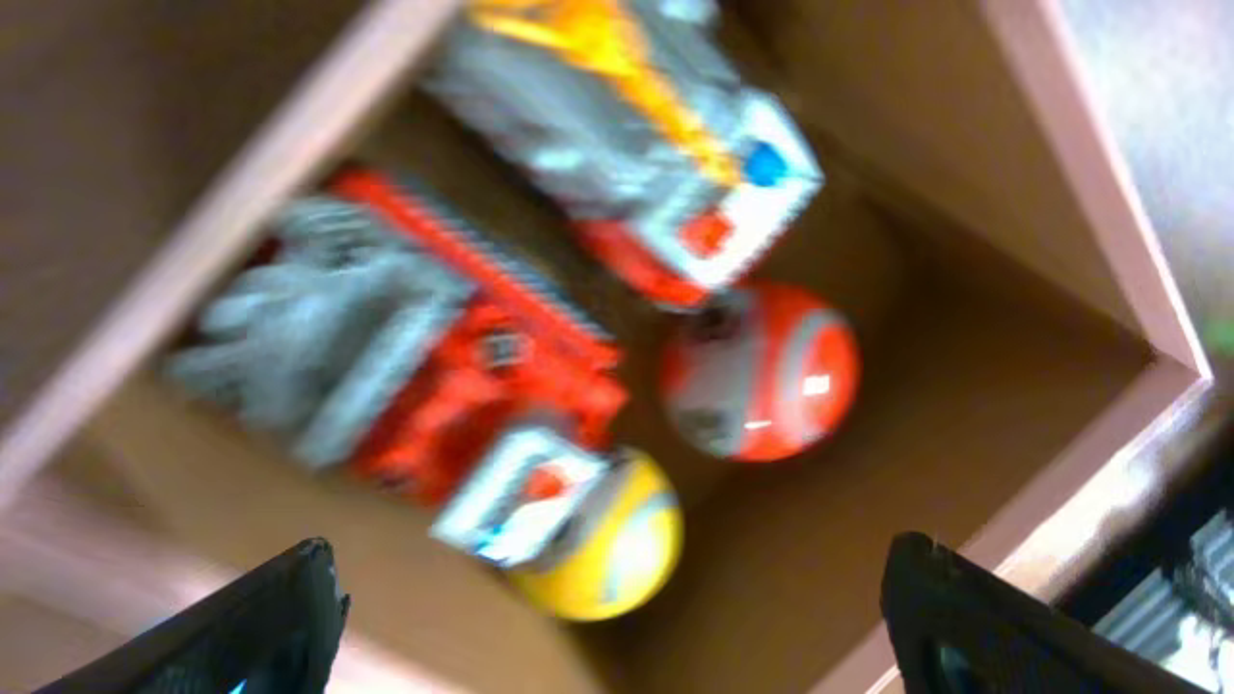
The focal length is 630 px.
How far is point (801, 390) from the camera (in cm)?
18.0
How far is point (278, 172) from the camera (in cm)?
9.4
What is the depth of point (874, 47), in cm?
15.7
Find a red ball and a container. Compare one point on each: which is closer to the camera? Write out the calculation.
Red ball: pixel (760, 376), depth ≈ 18.1 cm
Container: pixel (1107, 230), depth ≈ 14.2 cm
Comparison: 14.2 < 18.1
Answer: container
